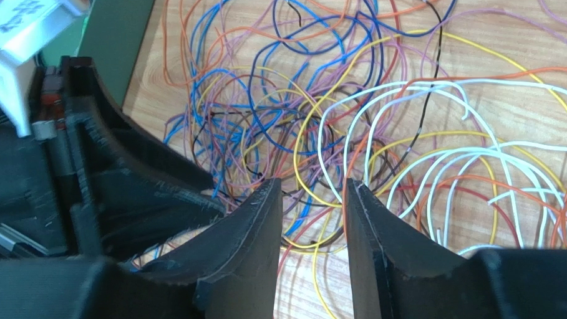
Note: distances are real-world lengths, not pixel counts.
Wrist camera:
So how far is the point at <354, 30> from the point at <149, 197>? 7.4 inches
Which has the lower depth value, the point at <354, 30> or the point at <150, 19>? The point at <354, 30>
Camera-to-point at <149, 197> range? 9.4 inches
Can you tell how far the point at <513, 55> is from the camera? 9.7 inches
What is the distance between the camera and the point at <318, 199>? 11.3 inches
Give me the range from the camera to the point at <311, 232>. 11.4 inches
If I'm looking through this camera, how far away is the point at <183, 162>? 11.4 inches
